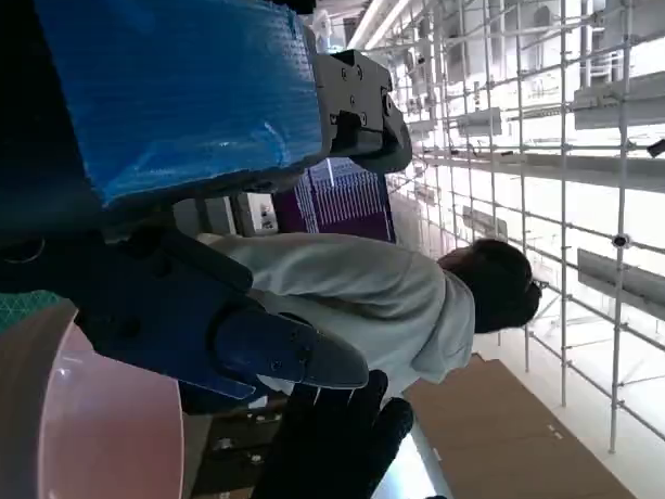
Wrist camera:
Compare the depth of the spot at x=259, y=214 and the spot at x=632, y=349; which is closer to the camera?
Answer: The spot at x=259, y=214.
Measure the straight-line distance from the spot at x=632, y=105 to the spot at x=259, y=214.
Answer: 250 cm.
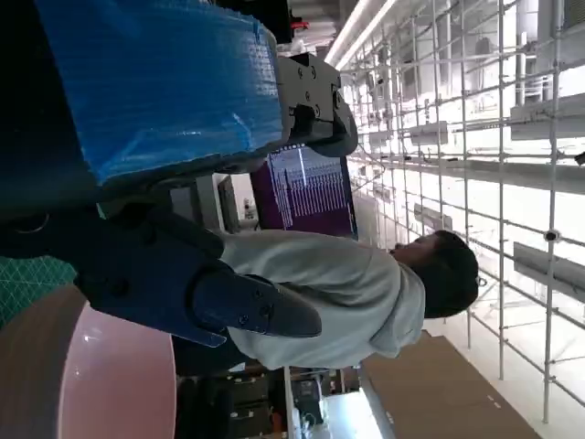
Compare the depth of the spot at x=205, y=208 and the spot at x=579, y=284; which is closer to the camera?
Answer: The spot at x=205, y=208.
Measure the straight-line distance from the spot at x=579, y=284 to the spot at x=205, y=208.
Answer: 289 cm.
